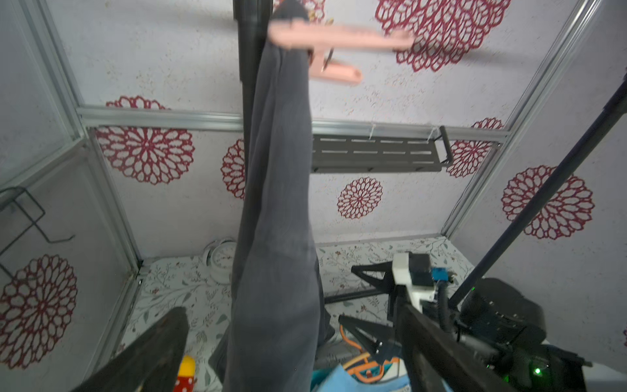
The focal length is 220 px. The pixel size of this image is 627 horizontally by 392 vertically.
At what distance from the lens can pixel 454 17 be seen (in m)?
0.501

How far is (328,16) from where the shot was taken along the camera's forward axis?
1.459 feet

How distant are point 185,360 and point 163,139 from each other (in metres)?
0.447

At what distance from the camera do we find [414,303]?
0.277m

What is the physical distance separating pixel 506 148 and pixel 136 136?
1.082 meters

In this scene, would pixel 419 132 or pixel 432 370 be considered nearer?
pixel 432 370

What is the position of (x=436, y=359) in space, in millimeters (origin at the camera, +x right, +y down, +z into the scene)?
(45, 51, 72)

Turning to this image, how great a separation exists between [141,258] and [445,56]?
100.7cm

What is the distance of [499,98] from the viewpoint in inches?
25.38

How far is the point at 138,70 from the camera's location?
0.436 meters

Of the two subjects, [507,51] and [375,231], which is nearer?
[507,51]

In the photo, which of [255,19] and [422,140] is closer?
[255,19]

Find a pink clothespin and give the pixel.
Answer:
(339, 44)

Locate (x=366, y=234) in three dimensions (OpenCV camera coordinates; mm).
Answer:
(266, 145, 850)

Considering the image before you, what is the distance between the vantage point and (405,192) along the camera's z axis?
0.770 meters

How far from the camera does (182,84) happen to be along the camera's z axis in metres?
0.463

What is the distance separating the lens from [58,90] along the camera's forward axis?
1.323ft

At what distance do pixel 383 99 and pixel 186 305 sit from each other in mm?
714
